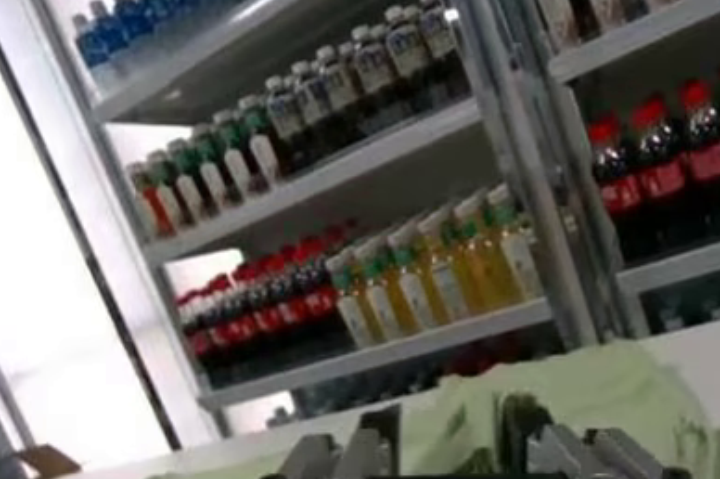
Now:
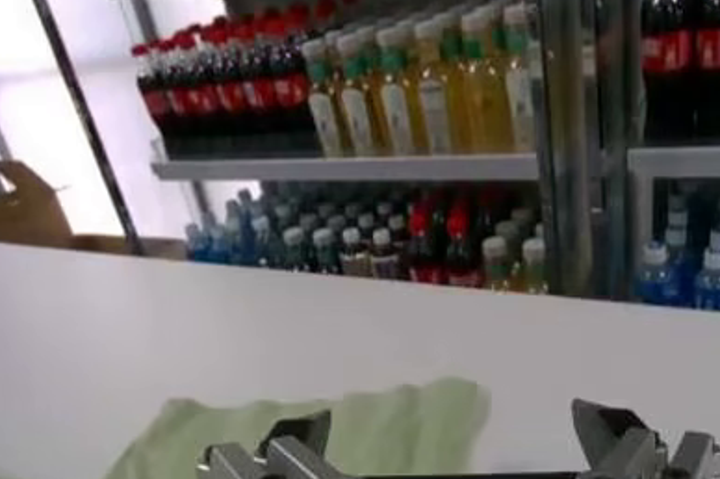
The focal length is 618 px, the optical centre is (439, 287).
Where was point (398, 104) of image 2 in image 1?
[415, 289]
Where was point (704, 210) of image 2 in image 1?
[693, 313]
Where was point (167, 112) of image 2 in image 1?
[210, 347]
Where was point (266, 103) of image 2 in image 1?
[299, 316]
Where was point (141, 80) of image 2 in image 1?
[187, 326]
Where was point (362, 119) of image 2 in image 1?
[387, 309]
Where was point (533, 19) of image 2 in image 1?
[514, 192]
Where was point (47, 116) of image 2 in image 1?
[72, 395]
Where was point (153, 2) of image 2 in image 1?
[169, 272]
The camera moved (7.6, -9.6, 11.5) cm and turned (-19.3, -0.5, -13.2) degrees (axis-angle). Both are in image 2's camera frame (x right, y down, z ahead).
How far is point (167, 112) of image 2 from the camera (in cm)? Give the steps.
Same point in image 1: (210, 347)
Lens distortion: small
Corrected for the turn = (210, 347) rotated by (19.3, 0.5, 13.2) degrees = (224, 81)
Parallax in x = 224 - 167 = 57 px
Pixels from centre = 224 - 439 = -215 px
Depth = (focal length · move right - pixels from centre · move ahead) / parallax = (618 · 7.6 - (-215) · 11.5) / 57 = (4696.8 - (-2472.5)) / 57 = 7169.3 / 57 = 125.8 cm
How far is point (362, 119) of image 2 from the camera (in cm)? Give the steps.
Same point in image 1: (387, 309)
Lens distortion: small
Corrected for the turn = (387, 309) rotated by (19.3, 0.5, 13.2) degrees = (411, 84)
Parallax in x = 411 - 362 = 49 px
Pixels from centre = 411 - 439 = -28 px
Depth = (focal length · move right - pixels from centre · move ahead) / parallax = (618 · 7.6 - (-28) · 11.5) / 49 = (4696.8 - (-322)) / 49 = 5018.8 / 49 = 102.4 cm
